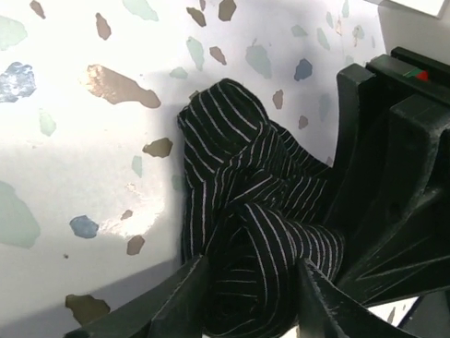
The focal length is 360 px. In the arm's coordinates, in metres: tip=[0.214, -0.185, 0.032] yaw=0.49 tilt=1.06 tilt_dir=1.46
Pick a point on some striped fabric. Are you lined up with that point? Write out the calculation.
Striped fabric: at (256, 187)
Going straight down, the gripper lands at: (251, 265)
Offset right in the image ≈ 0.012 m
Offset up in the image ≈ 0.032 m
Image right, in the arm's axes = (cos(yaw), sin(yaw)) = (cos(0.49), sin(0.49)) = (0.882, 0.471)
Image up, in the arm's axes = (-sin(yaw), cos(yaw)) = (-0.471, 0.882)
Move = offset right × image right + offset up × image up = 0.012 × (0.882, 0.471) + 0.032 × (-0.471, 0.882) = (-0.004, 0.034) m
Goal = tip + move = (0.214, -0.185) + (-0.004, 0.034) = (0.210, -0.151) m
Distance to move = √((-0.004)² + 0.034²) = 0.034 m
Lined up (within 0.02 m)? 0.034 ≥ 0.02, so no
